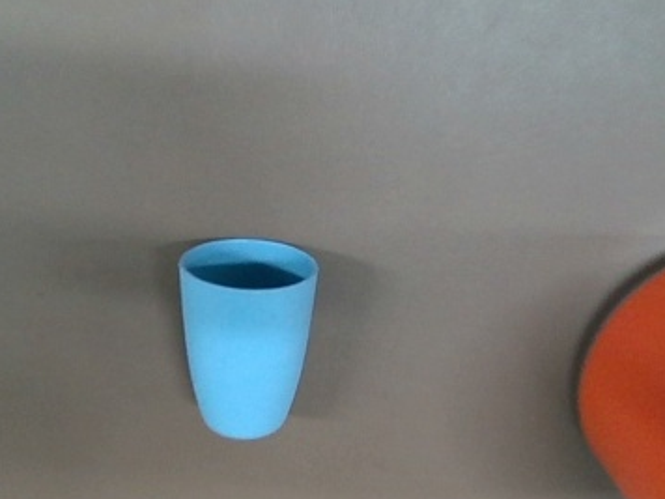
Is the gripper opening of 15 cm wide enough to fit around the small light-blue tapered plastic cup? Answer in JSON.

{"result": true}

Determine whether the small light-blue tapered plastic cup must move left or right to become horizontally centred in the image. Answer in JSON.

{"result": "right"}

